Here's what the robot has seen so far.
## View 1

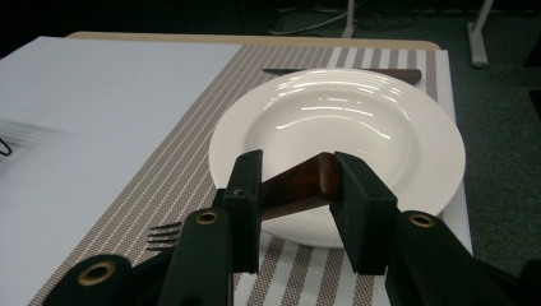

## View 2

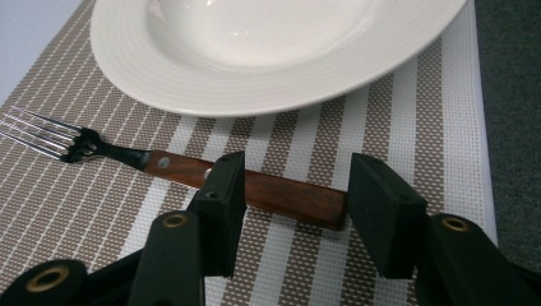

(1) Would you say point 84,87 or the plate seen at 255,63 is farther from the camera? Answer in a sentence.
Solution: I'd go with point 84,87.
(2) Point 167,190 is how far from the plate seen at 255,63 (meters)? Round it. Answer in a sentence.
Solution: I get 0.09 meters.
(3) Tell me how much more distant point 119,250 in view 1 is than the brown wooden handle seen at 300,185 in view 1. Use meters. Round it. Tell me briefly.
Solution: About 0.14 meters further away.
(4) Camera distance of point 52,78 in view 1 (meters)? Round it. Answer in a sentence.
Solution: It's about 0.47 meters away.
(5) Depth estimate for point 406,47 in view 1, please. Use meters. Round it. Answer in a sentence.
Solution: It's about 0.44 meters away.
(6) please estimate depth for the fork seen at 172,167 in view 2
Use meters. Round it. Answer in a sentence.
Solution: It's roughly 0.13 meters from the lens.
